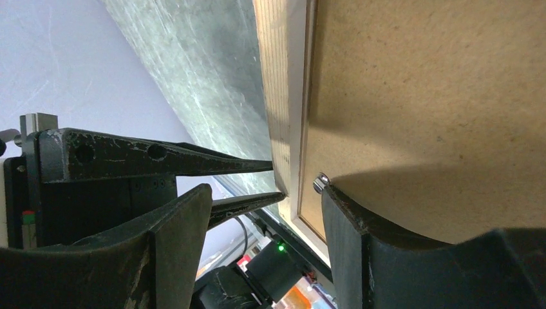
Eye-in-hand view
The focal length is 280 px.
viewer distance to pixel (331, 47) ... 0.083 m
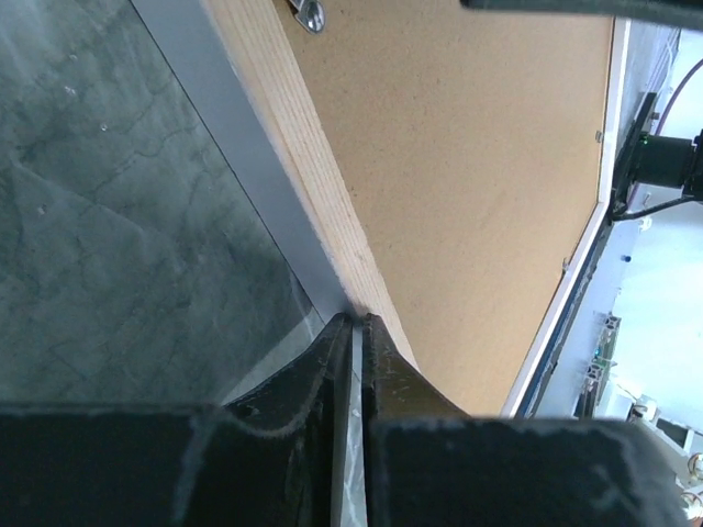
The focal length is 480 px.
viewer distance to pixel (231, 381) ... 0.136 m
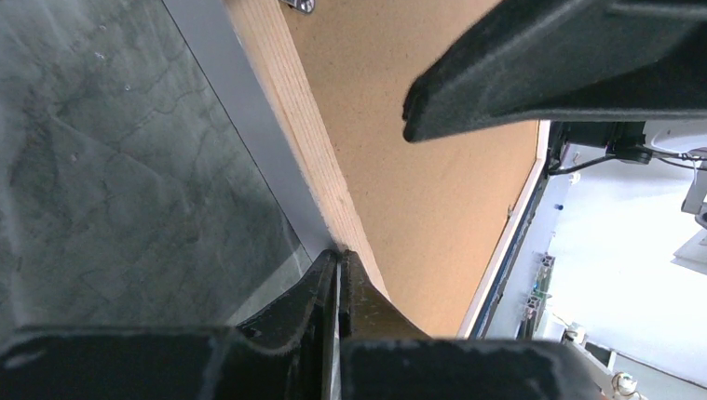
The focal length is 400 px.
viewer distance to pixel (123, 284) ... 0.100 m
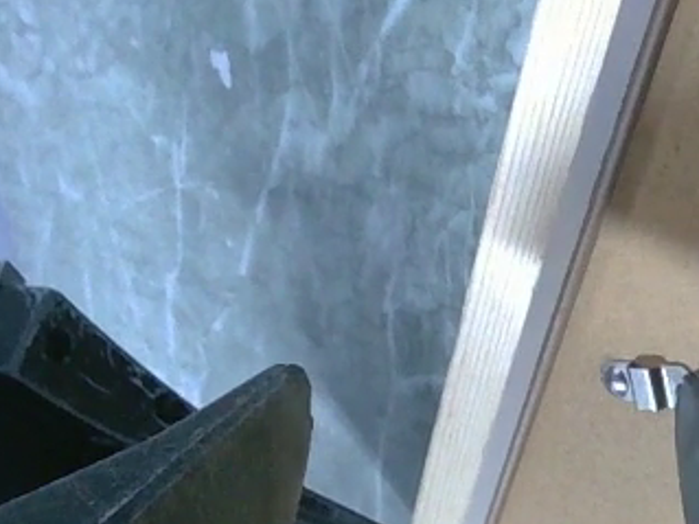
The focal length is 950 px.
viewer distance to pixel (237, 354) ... 0.345 m
